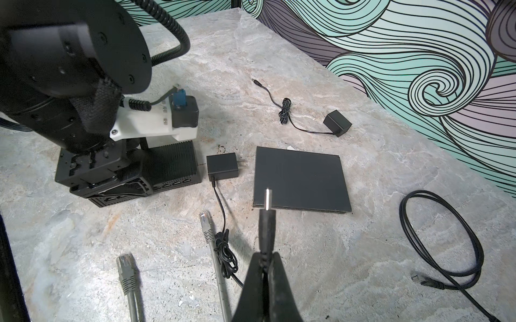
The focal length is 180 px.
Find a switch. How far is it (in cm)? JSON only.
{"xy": [172, 161], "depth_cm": 28.6}
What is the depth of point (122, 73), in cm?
12.6
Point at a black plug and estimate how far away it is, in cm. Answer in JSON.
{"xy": [267, 220], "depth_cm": 8.8}
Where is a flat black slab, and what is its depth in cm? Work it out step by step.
Position in the image: (301, 178)
Endpoints: (254, 176), (345, 183)
Size in pixels = sqrt((345 - 254)^2 + (183 - 176)^2) = 91 px
Physical size: about 15.7 cm
Distance = focal length * physical size / size in pixels = 180 * 15.7 / 91 = 31.1 cm
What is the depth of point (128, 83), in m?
0.131
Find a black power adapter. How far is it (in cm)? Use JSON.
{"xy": [222, 166], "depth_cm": 29.6}
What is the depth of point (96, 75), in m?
0.119
